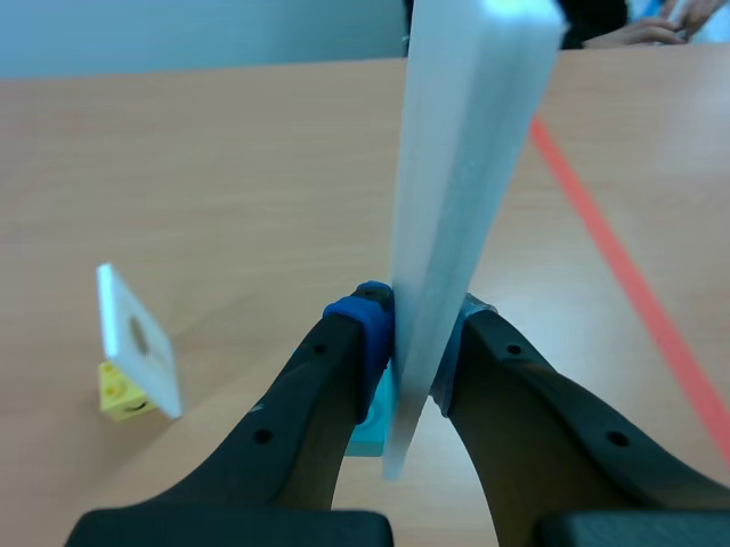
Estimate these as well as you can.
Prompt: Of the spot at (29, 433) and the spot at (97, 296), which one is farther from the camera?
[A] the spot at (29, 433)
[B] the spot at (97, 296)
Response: B

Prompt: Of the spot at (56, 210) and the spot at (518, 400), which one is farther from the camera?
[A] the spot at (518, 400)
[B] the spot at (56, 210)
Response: B

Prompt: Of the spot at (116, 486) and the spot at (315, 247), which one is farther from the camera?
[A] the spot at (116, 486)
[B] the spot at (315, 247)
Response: B

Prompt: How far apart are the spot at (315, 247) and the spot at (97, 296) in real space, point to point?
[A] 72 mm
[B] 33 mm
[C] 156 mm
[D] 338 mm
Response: C

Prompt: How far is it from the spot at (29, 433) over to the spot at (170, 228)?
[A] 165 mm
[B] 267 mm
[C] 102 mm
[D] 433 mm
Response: A

